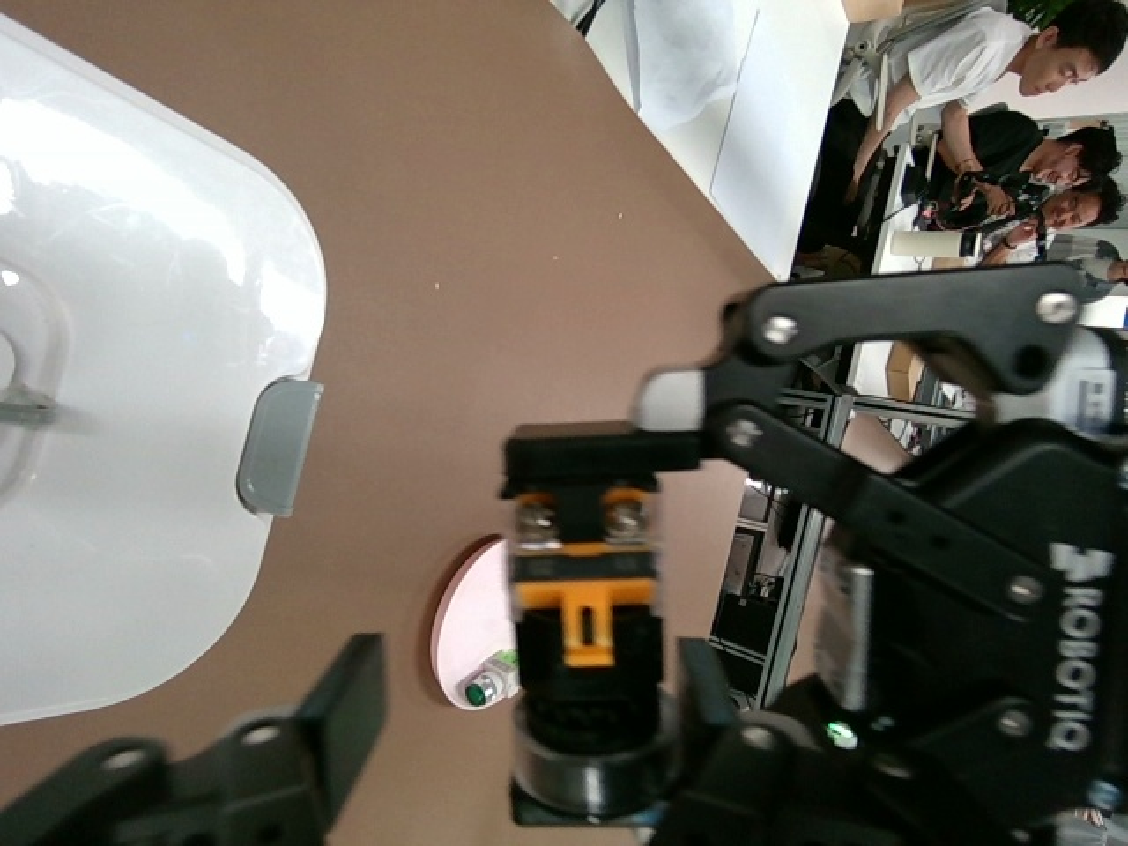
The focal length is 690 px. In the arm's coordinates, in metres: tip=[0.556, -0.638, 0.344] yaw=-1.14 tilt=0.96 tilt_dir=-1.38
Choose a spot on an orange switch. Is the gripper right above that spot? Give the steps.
Orange switch: at (587, 656)
Going straight down, the gripper lands at: (526, 688)
Gap right in the picture: about -0.005 m, ignoring height (the point only appears right of the landing spot because of the viewpoint)
Gap up in the picture: about 0.021 m
Picture right, in the arm's axes = (cos(yaw), sin(yaw)) = (cos(-1.14), sin(-1.14)) = (0.418, -0.909)
Picture up, in the arm's axes = (-sin(yaw), cos(yaw)) = (0.909, 0.418)
Move = gap right * picture right + gap up * picture up = -0.005 * (0.418, -0.909) + 0.021 * (0.909, 0.418) = (0.017, 0.013) m
New position = tip + move = (0.556, -0.638) + (0.017, 0.013) = (0.573, -0.625) m
Distance to move = sqrt(0.017^2 + 0.013^2) = 0.021 m
Lined up (within 0.02 m)? 0.021 >= 0.02, so no
